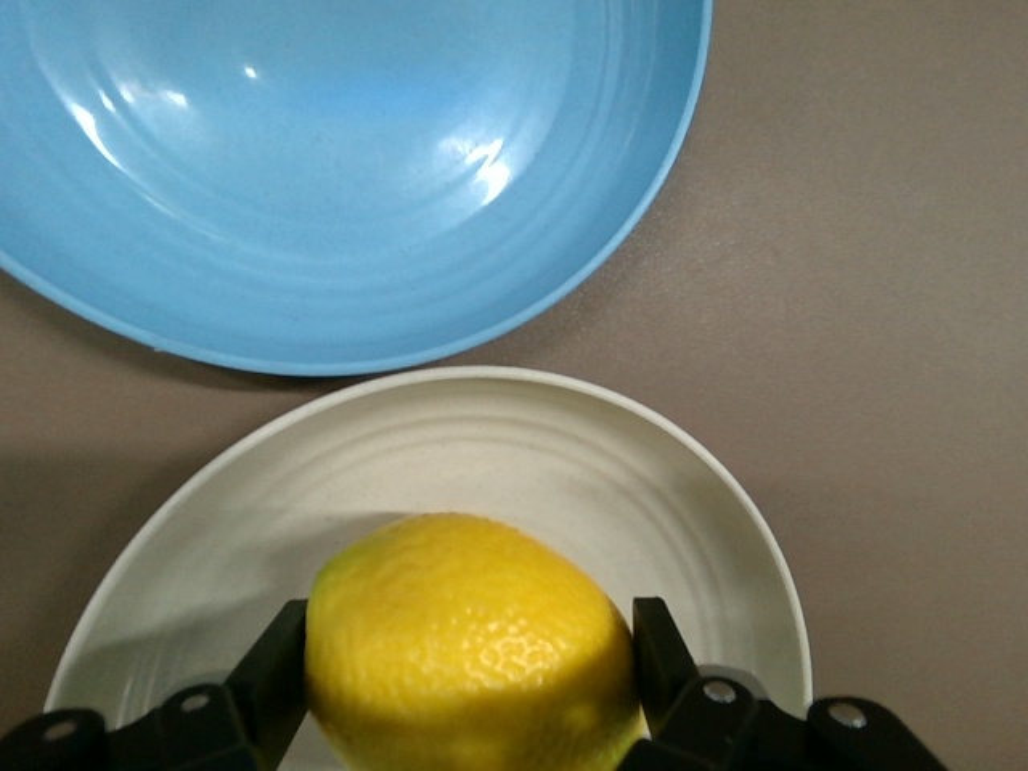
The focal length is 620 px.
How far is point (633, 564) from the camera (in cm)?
20.0
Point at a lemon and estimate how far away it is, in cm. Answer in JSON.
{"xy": [466, 651], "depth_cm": 12.0}
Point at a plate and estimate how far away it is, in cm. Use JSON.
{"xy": [262, 185], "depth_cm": 17.2}
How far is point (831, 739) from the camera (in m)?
0.095
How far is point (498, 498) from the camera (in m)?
0.190
